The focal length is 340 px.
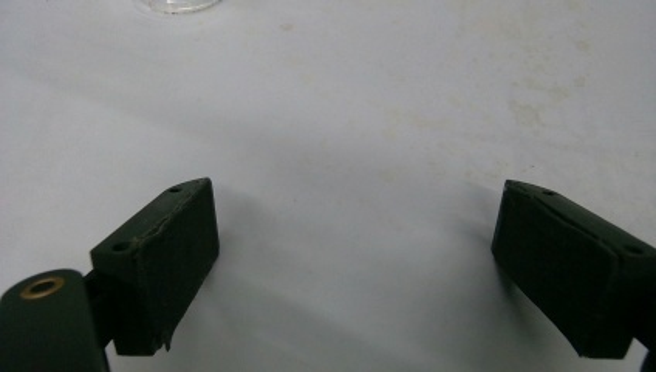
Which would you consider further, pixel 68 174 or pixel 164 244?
pixel 68 174

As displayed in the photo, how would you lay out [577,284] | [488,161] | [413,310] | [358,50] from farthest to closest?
[358,50]
[488,161]
[413,310]
[577,284]

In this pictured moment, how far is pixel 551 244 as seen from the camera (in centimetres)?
7.1

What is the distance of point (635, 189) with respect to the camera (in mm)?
113

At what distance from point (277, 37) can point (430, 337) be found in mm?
126

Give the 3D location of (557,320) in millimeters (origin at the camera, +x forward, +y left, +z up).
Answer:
(70, -48, -28)

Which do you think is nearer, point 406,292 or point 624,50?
point 406,292

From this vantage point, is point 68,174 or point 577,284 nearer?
point 577,284

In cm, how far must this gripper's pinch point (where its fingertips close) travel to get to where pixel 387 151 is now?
2.3

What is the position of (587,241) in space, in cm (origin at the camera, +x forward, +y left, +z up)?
(6.2, -4.9, -1.0)

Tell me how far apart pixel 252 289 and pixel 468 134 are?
3.57 inches

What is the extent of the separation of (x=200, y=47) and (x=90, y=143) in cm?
5.7

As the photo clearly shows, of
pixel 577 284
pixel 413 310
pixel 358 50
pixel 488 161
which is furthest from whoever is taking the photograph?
pixel 358 50

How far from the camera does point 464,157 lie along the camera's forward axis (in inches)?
4.63

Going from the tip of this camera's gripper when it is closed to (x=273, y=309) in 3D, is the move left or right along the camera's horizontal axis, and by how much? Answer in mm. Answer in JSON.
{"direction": "left", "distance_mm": 24}

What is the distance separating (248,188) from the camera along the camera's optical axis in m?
0.11

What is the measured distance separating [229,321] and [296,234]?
0.03 meters

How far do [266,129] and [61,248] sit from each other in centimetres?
7.3

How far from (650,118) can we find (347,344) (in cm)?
14.0

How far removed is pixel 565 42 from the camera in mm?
145

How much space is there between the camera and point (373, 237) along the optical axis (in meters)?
0.10

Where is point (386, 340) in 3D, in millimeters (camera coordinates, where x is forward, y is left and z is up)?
(91, -16, -42)

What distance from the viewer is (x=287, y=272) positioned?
0.324 ft

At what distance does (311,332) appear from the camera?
0.09 m

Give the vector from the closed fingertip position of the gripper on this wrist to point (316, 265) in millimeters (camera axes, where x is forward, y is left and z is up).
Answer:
(-13, 12, -17)

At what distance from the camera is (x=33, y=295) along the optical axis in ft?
0.17

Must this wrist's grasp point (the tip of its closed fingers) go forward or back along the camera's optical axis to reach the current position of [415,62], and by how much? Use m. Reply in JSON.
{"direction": "forward", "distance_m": 0.025}
